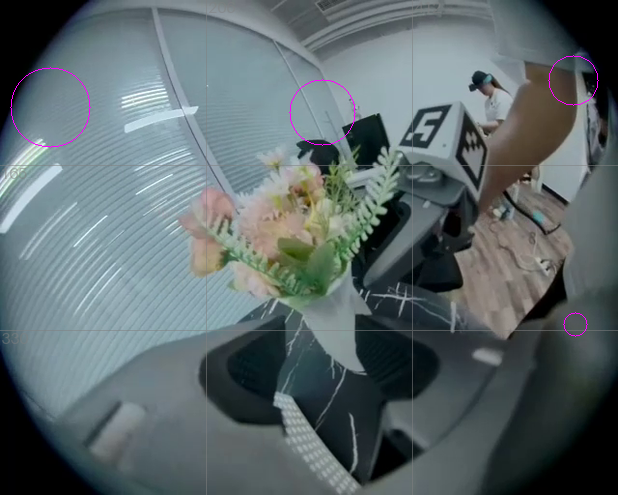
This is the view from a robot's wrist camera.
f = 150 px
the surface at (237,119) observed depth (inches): 19.7
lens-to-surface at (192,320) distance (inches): 14.7
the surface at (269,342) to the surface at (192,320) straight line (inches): 20.4
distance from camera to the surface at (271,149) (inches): 26.8
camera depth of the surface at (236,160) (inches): 20.5
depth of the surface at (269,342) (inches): 3.0
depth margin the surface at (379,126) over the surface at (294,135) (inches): 8.9
